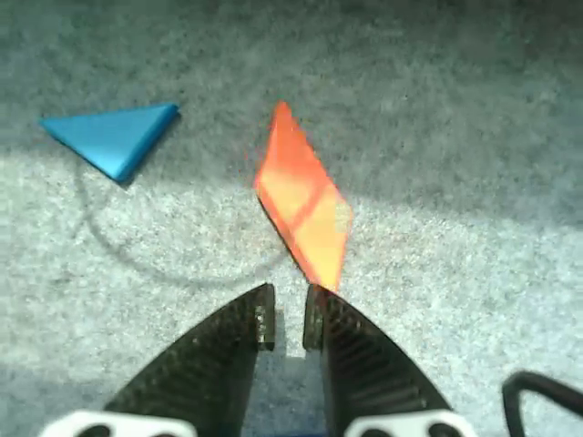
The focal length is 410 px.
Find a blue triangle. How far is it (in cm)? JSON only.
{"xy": [114, 137], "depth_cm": 14.5}
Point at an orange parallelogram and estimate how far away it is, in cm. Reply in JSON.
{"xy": [305, 201], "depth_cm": 15.5}
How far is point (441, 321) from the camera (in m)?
0.161
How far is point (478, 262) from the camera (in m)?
0.162
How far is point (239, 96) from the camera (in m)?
0.158
